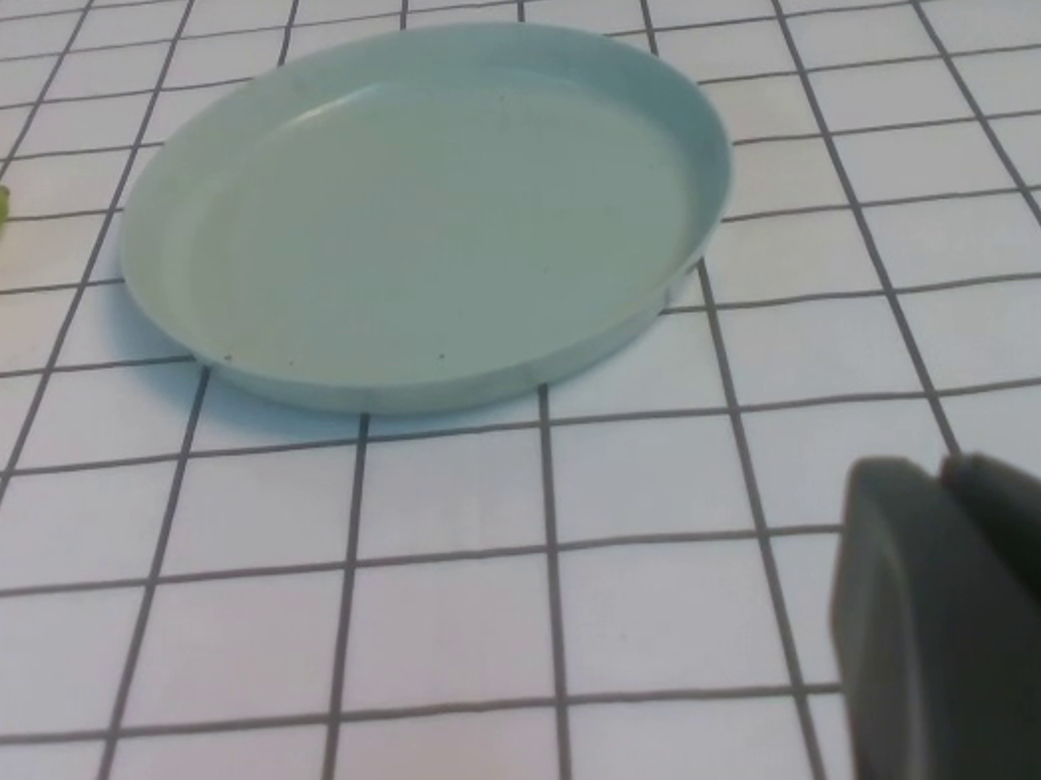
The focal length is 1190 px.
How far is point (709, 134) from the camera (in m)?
0.375
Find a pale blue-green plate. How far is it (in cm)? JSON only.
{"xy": [420, 221], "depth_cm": 37.9}
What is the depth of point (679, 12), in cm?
47.3
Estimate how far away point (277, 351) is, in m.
0.339
